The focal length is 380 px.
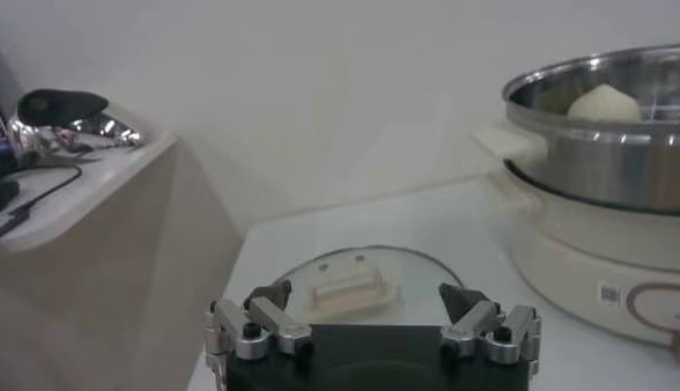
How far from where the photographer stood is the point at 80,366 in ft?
2.939

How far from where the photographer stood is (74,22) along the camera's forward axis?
0.606m

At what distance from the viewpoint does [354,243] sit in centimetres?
60.7

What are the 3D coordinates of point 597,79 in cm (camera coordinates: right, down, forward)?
(32.0, -14.4, 45.9)

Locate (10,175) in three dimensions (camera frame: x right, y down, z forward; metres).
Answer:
(-0.503, -0.031, 0.593)

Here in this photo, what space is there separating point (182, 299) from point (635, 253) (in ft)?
2.622

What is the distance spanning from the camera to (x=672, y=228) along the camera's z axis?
0.921 ft

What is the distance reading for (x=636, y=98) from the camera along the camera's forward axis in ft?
1.495

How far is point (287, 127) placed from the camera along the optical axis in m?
0.677

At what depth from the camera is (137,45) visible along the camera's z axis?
62.0cm

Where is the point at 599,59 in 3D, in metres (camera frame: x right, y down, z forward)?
(0.322, -0.168, 0.457)

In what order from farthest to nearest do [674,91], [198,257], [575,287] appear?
[198,257] → [674,91] → [575,287]

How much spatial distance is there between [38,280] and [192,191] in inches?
15.64

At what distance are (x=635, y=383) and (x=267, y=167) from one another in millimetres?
591

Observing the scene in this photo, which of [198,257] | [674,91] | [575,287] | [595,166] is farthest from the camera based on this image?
[198,257]

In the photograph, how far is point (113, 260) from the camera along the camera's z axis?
0.782m

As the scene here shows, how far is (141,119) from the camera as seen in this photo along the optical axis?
2.167 feet

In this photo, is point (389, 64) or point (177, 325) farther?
point (177, 325)

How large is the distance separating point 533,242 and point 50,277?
905mm

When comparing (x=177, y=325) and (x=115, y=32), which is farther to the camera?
(x=177, y=325)

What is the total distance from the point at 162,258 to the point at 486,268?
2.054 feet

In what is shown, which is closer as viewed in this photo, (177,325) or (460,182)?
(460,182)

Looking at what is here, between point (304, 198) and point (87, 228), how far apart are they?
1.408 ft
